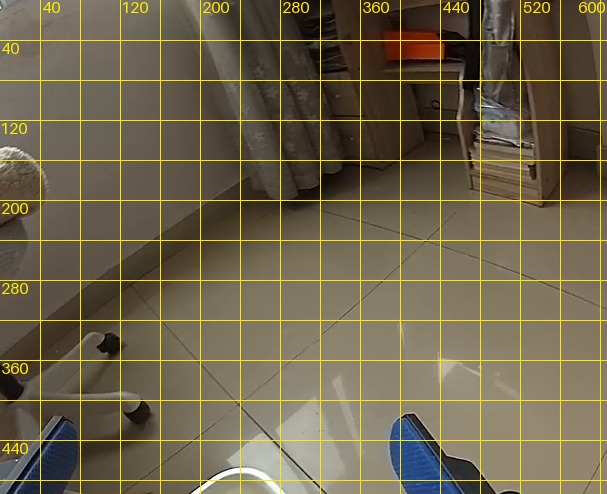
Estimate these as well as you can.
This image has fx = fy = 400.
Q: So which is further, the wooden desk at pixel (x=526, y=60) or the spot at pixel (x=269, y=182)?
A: The spot at pixel (x=269, y=182) sits farther back.
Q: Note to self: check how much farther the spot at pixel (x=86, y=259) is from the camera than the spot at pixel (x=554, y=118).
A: The spot at pixel (x=86, y=259) is farther by 0.290 meters.
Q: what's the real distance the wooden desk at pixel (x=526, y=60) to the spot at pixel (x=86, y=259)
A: Around 1.391 meters, point to point.
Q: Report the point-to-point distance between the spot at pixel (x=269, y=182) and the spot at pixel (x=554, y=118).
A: It's about 0.902 meters.
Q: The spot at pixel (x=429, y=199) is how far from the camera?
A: About 1.140 meters from the camera.
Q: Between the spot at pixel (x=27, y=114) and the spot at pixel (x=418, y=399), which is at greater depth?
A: My answer is the spot at pixel (x=27, y=114).
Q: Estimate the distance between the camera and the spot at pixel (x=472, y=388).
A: Estimated at 0.606 meters.
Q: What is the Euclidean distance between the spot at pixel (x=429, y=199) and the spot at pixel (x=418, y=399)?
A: It's about 0.671 meters.
